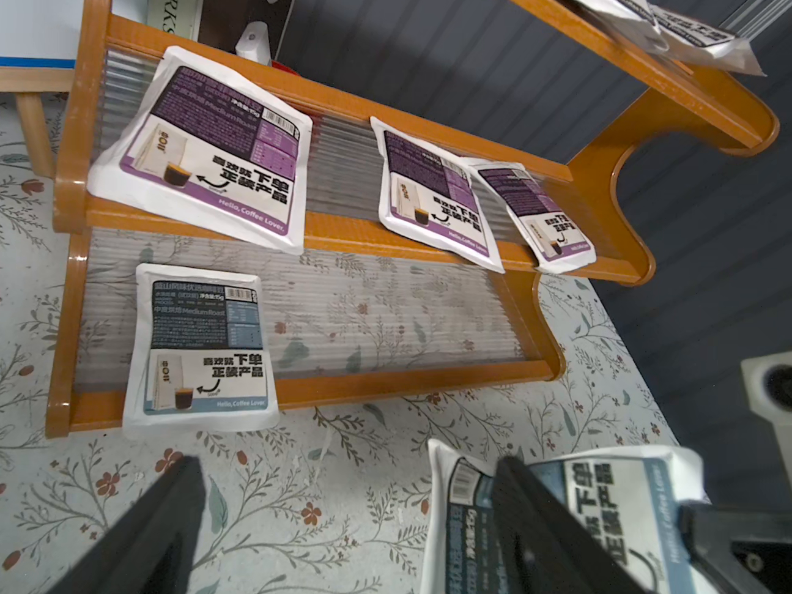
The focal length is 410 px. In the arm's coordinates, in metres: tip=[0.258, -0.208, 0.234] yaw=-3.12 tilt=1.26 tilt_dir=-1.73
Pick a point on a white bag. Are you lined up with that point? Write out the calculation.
White bag: at (209, 155)
Where the gripper would land if lowered vertically: (156, 580)
Offset right in the image: about -0.050 m, after correcting for the viewing angle (in raw pixels, the point is right of the landing spot)
Offset up in the image: about 0.145 m
Image right, in the arm's axes = (cos(yaw), sin(yaw)) = (cos(-3.12), sin(-3.12)) = (-1.000, -0.022)
Image up, in the arm's axes = (-sin(yaw), cos(yaw)) = (0.022, -1.000)
Move = offset right * image right + offset up * image up = -0.050 * (-1.000, -0.022) + 0.145 * (0.022, -1.000) = (0.053, -0.144) m
Goal = tip + move = (0.258, -0.208) + (0.053, -0.144) = (0.311, -0.352) m
Distance to move = sqrt(0.053^2 + (-0.144)^2) = 0.153 m
Lined up (within 0.02 m)? 0.153 >= 0.02, so no
